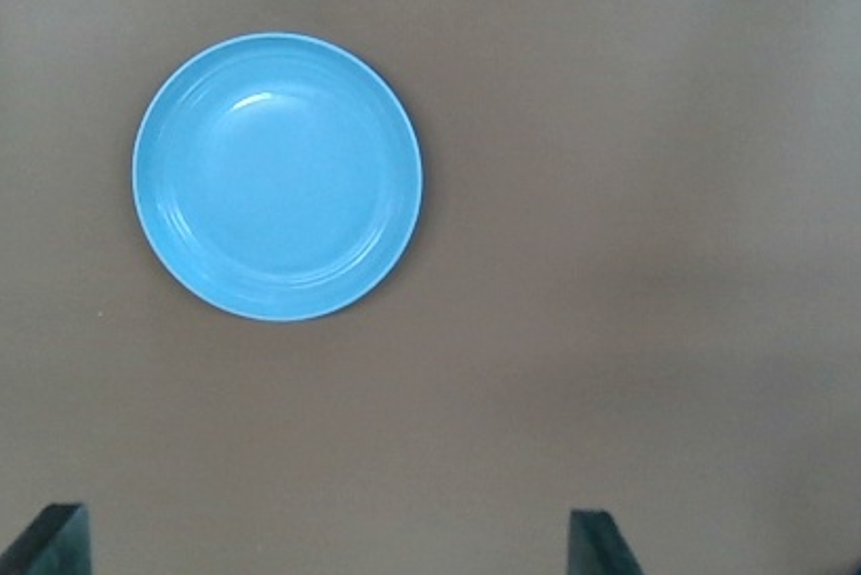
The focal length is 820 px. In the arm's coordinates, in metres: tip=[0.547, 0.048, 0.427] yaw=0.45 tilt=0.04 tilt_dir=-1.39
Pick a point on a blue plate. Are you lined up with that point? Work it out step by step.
Blue plate: pixel (274, 156)
Where the gripper would land: (375, 227)
Error right in the image ≈ -0.070 m
Error up in the image ≈ 0.050 m
Image right, in the arm's axes = (cos(yaw), sin(yaw)) = (cos(0.45), sin(0.45)) = (0.900, 0.435)
Image up, in the arm's axes = (-sin(yaw), cos(yaw)) = (-0.435, 0.900)
Move = error right * image right + error up * image up = -0.070 * (0.900, 0.435) + 0.050 * (-0.435, 0.900) = (-0.085, 0.015) m
Target = tip + move = (0.547, 0.048) + (-0.085, 0.015) = (0.462, 0.063) m
Length of the move = sqrt((-0.085)^2 + 0.015^2) = 0.086 m
Lined up (within 0.02 m)? 0.086 >= 0.02, so no
